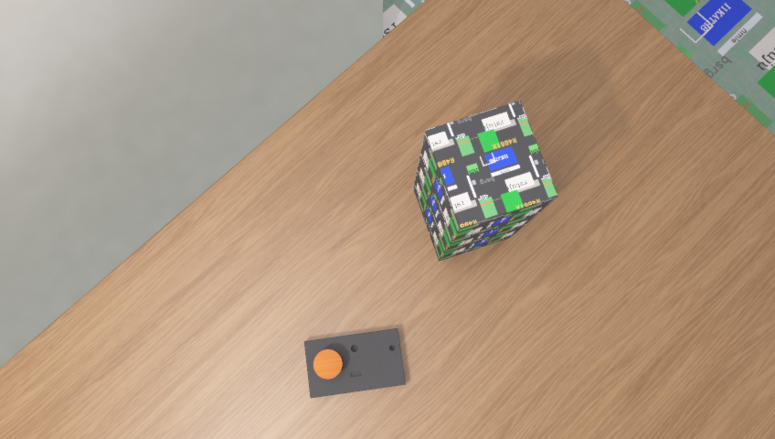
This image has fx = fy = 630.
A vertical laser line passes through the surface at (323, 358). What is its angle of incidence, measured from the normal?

0 deg

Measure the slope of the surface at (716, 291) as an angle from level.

0 deg

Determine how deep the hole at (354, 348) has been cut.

7 millimeters

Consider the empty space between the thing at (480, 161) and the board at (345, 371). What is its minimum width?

84 millimeters

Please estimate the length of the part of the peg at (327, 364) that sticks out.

19 millimeters

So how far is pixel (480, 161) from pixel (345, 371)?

268 millimeters

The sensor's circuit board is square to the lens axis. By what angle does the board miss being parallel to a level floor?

12 deg

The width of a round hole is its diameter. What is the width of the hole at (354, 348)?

7 millimeters

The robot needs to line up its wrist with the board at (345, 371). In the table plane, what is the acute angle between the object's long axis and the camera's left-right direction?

8 deg

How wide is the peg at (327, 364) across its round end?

28 millimeters

